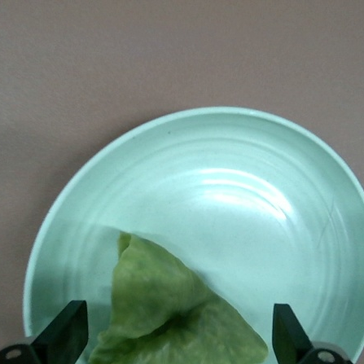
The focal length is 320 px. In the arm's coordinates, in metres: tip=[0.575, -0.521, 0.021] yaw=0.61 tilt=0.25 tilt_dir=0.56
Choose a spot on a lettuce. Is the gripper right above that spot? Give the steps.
Lettuce: pixel (174, 327)
Spot straight below the gripper: (180, 318)
Offset right in the picture ≈ -0.004 m
Offset up in the picture ≈ -0.001 m
Picture right, in the arm's axes = (cos(yaw), sin(yaw)) = (cos(0.61), sin(0.61)) = (0.820, 0.573)
Picture up, in the arm's axes = (-sin(yaw), cos(yaw)) = (-0.573, 0.820)
Move = offset right × picture right + offset up × picture up = -0.004 × (0.820, 0.573) + (-0.001) × (-0.573, 0.820) = (-0.003, -0.003) m
New position = tip + move = (0.575, -0.521) + (-0.003, -0.003) = (0.572, -0.524) m
Distance to move = √((-0.003)² + (-0.003)²) = 0.004 m
Lined up (within 0.02 m)? 0.004 < 0.02, so yes
